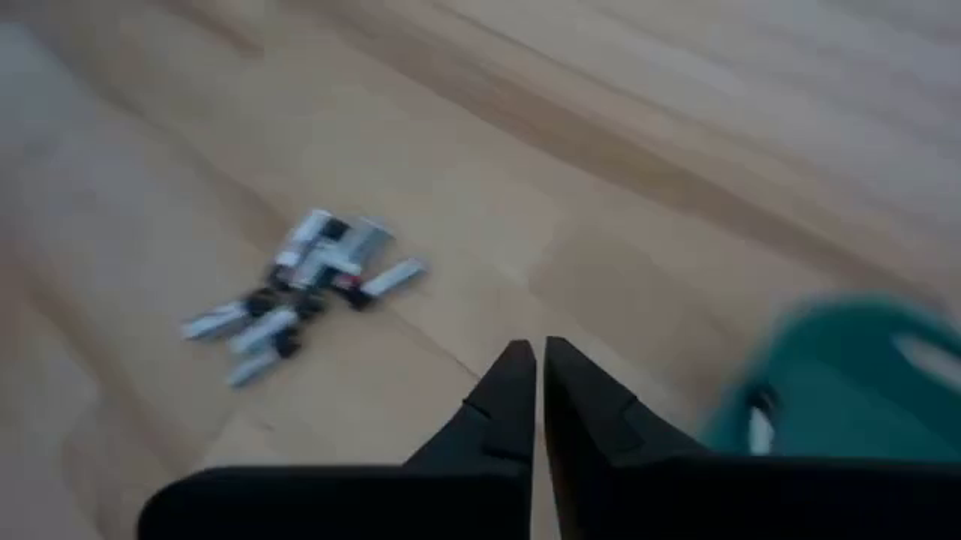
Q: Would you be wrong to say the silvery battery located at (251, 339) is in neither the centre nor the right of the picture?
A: no
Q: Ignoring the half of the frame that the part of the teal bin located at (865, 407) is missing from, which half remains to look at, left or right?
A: right
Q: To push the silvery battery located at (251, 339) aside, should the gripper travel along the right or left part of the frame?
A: left
